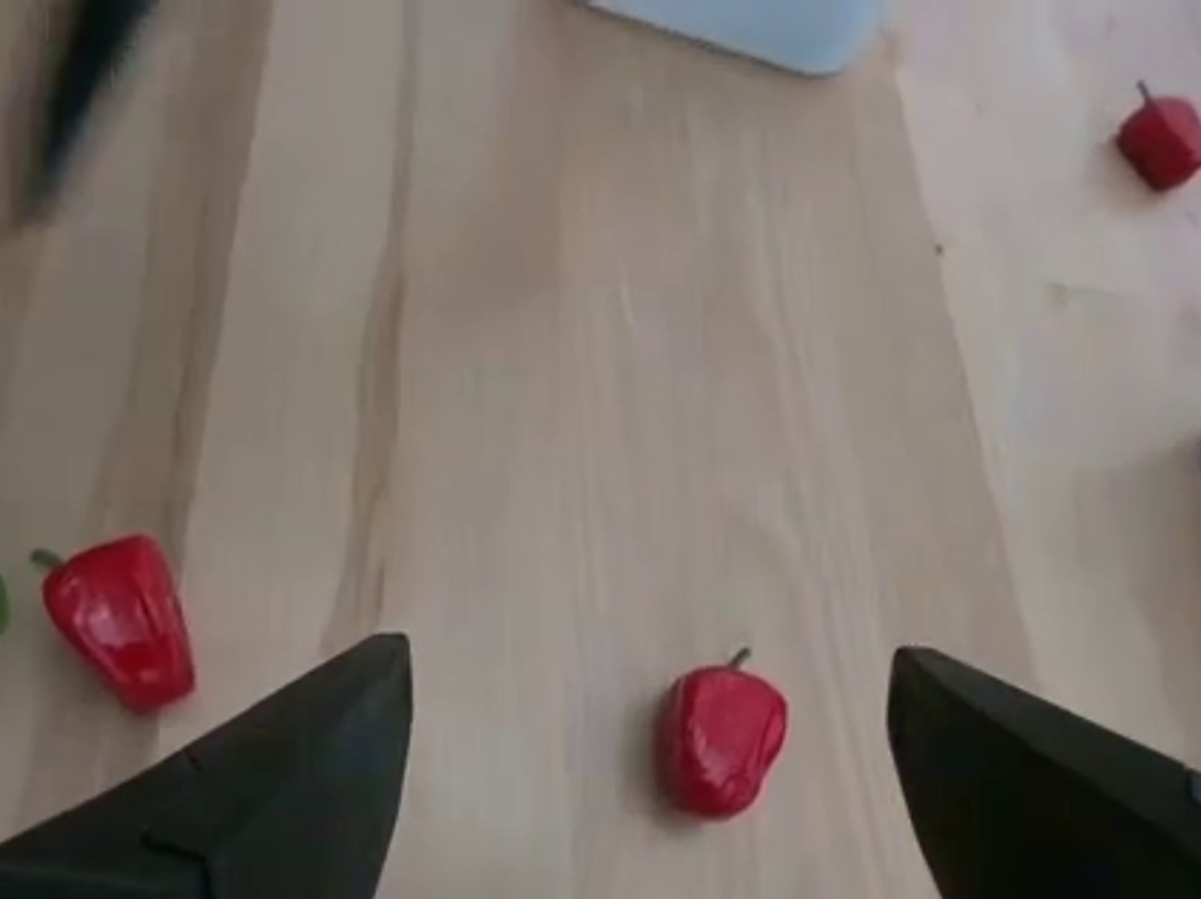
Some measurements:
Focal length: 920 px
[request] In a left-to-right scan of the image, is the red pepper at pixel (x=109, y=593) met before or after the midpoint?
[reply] before
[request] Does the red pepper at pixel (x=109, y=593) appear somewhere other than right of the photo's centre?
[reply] yes
